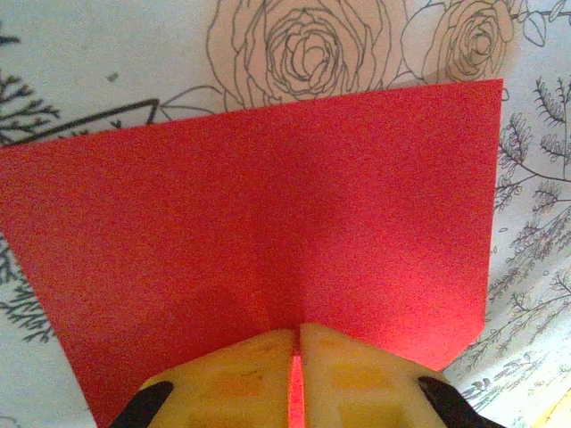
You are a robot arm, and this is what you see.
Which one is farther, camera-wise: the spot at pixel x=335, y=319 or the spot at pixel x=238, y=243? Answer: It's the spot at pixel x=335, y=319.
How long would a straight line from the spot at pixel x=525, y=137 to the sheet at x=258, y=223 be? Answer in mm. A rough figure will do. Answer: That's roughly 88 mm.
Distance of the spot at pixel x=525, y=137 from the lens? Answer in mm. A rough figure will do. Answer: Depth: 104 mm.
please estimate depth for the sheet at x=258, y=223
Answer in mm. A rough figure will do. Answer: Roughly 70 mm from the viewpoint.
